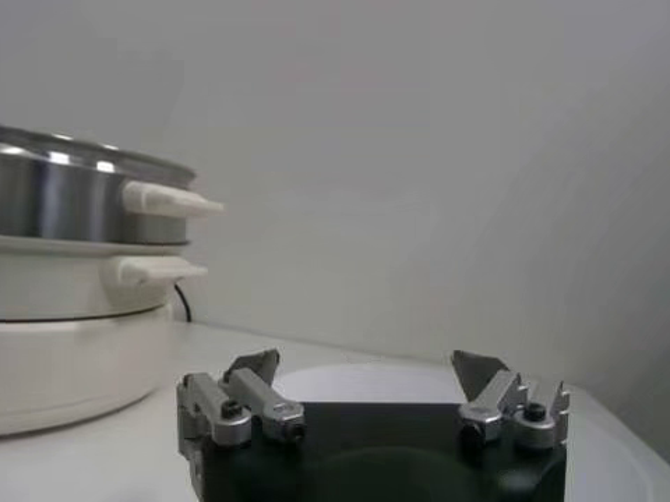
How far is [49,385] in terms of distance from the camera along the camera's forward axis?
339mm

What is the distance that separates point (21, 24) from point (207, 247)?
1.681 feet

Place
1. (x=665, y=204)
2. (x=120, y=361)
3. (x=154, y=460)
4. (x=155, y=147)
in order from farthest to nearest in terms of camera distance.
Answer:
(x=155, y=147) > (x=665, y=204) > (x=120, y=361) > (x=154, y=460)

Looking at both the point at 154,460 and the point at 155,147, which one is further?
the point at 155,147

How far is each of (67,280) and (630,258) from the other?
71.2 cm

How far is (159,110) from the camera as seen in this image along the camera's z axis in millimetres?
764

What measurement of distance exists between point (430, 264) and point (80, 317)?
0.491 m

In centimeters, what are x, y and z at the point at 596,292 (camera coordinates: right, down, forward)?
(39.2, 6.2, 67.2)

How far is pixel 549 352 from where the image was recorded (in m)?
0.687

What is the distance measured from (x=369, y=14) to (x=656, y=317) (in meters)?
0.627

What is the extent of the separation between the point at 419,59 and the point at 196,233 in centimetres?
44.9

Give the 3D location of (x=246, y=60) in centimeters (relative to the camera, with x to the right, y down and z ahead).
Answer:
(-14.1, -30.3, 73.0)

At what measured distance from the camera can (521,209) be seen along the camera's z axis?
2.227 ft

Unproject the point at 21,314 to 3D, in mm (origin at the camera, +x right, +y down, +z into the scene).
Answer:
(-224, 45, 329)

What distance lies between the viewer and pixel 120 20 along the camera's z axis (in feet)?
2.503

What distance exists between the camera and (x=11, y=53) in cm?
80.8

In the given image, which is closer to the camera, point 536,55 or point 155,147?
point 536,55

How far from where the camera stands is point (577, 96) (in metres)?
0.656

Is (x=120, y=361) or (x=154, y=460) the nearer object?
(x=154, y=460)

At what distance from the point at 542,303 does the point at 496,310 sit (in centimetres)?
6.9

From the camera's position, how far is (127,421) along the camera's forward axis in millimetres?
390

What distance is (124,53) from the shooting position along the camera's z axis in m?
0.767

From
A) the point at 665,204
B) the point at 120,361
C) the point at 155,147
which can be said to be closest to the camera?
the point at 120,361
